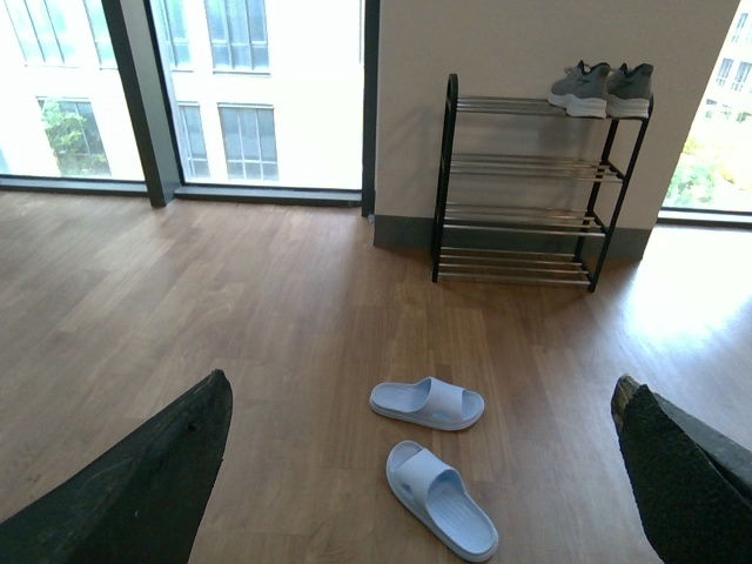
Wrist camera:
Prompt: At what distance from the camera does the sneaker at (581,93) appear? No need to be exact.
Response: About 103 centimetres from the camera.

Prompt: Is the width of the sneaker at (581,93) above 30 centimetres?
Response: no

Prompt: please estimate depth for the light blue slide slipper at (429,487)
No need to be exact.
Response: Estimated at 65 centimetres.

